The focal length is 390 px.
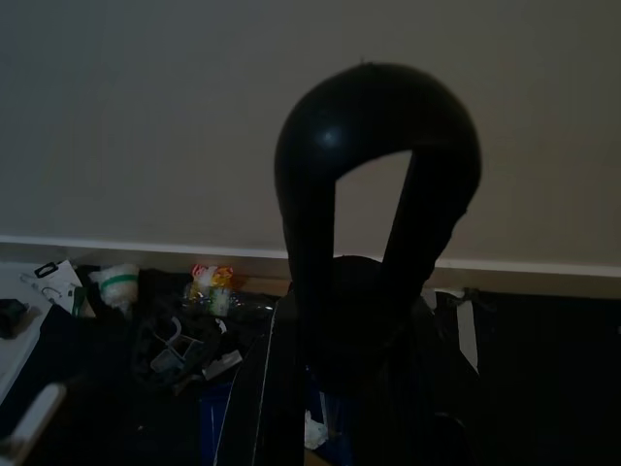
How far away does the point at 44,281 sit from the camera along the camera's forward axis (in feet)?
2.981

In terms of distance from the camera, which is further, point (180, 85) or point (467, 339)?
point (467, 339)

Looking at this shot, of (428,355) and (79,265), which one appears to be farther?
(79,265)

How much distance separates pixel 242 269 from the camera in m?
0.873

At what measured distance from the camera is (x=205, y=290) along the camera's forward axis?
0.842 m

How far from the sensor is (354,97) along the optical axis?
0.052 metres

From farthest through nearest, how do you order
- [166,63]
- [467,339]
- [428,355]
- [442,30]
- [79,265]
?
1. [79,265]
2. [467,339]
3. [166,63]
4. [442,30]
5. [428,355]

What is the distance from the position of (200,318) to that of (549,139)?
0.694 meters

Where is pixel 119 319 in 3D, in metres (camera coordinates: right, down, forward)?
(-0.415, 0.203, 0.861)

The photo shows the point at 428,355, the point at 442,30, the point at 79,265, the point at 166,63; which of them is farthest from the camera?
the point at 79,265

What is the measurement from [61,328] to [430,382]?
0.998 metres

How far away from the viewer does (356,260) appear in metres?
0.083

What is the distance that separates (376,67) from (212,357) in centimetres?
79.7

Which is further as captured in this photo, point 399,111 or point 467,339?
point 467,339

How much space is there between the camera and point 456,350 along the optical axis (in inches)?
2.90

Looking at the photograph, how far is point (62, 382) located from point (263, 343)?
0.918m

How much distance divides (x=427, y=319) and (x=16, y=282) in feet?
3.764

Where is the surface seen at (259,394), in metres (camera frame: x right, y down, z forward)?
(-0.008, 0.029, 0.067)

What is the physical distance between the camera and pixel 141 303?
875 millimetres

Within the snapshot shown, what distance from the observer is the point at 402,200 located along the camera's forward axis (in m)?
0.066

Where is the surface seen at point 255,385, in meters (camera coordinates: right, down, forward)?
(-0.009, 0.028, 0.069)

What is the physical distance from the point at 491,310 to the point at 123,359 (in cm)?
76.4

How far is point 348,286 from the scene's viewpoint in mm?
76
